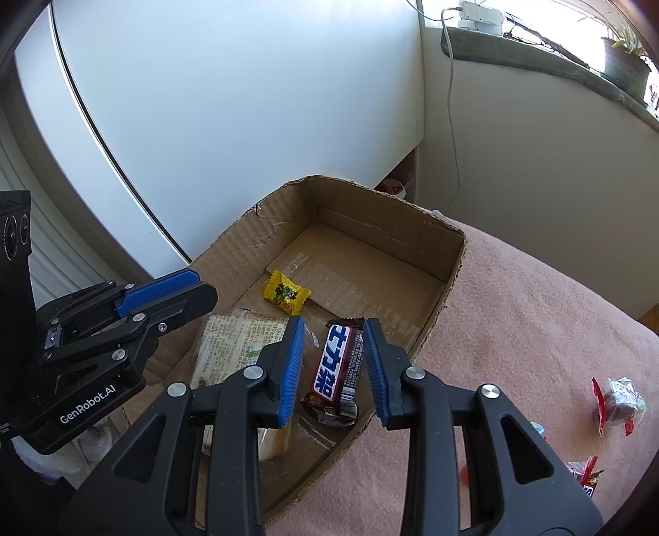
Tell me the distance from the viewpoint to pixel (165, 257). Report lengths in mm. ~213 millimeters
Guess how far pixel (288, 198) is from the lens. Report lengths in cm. ~23.6 centimeters
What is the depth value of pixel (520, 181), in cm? ~45.9 centimeters
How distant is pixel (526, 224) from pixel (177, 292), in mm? ~721 millimeters
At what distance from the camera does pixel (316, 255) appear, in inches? ~9.5 inches
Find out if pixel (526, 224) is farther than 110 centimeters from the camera no
